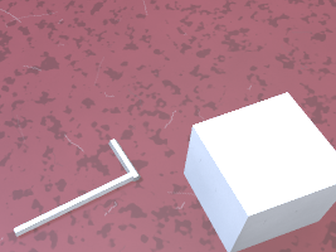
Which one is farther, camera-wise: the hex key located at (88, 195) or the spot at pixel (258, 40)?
spot at pixel (258, 40)
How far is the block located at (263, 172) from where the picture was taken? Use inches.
7.2
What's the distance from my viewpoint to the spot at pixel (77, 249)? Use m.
0.201
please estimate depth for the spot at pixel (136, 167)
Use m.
0.229
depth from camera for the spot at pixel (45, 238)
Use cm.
20.3
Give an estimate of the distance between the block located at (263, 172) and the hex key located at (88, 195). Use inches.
3.2
